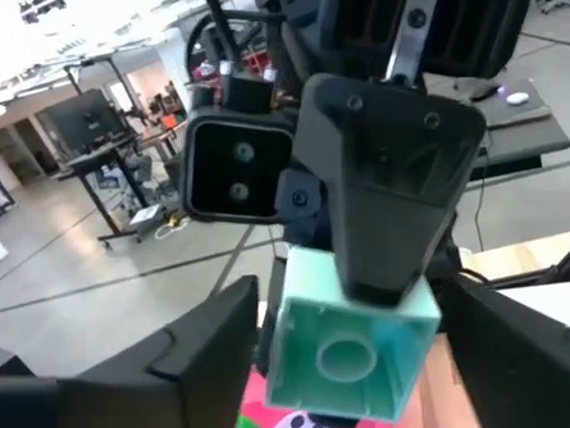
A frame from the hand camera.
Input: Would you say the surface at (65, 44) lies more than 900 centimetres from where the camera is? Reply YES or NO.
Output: NO
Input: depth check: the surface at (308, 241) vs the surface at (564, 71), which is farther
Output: the surface at (564, 71)
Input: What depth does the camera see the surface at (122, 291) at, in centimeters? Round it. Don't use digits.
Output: three hundred fifty-two centimetres
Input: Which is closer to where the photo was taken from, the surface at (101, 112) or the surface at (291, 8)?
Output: the surface at (291, 8)
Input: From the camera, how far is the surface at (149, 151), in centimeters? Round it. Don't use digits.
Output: four hundred ninety-five centimetres
